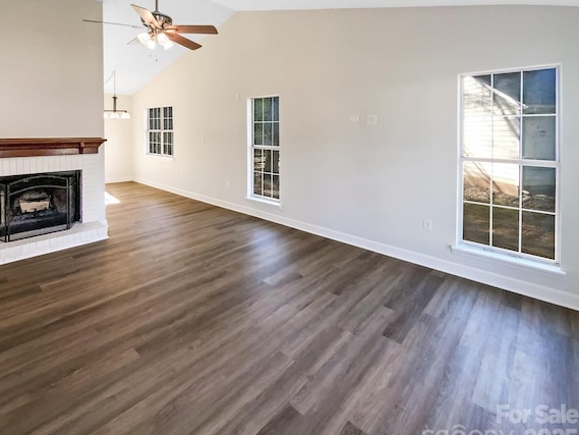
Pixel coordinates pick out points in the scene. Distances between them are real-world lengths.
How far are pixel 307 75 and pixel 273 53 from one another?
83 cm

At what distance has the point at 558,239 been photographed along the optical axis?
316 centimetres

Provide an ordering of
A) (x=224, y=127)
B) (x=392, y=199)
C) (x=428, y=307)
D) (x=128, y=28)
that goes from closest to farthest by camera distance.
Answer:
(x=428, y=307), (x=392, y=199), (x=128, y=28), (x=224, y=127)

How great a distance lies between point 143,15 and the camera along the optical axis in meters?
2.73

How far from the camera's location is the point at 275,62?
522 centimetres

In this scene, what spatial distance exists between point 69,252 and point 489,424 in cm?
458

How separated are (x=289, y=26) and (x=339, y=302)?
4061 millimetres

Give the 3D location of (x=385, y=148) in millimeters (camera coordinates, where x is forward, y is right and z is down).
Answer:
(4182, 1177, -857)

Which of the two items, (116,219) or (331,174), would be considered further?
(116,219)

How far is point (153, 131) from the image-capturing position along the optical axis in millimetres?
8737

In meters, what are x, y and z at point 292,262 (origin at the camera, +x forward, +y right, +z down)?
(3.98, 0.03, 0.53)

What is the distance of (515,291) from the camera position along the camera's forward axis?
11.0 feet

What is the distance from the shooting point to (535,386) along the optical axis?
2100mm

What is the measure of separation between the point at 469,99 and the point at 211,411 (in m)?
3.70

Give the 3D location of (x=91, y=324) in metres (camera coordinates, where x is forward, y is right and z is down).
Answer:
(2.57, -1.57, 0.85)

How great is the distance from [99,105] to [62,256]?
221 centimetres

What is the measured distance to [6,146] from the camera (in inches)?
152

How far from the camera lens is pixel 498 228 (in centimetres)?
358

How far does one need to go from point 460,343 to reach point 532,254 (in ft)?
4.99

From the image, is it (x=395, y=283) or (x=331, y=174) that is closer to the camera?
(x=395, y=283)

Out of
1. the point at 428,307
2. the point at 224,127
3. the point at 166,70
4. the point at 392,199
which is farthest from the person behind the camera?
the point at 166,70

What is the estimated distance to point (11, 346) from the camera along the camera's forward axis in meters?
2.26
